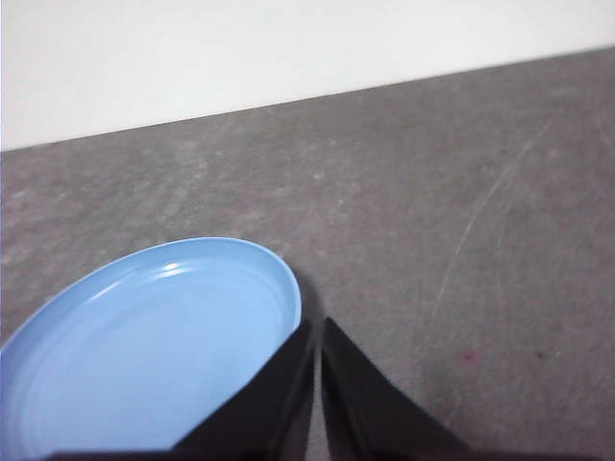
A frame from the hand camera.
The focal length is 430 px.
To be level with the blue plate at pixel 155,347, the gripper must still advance 0.14 metres.
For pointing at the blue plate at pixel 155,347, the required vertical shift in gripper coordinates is down.
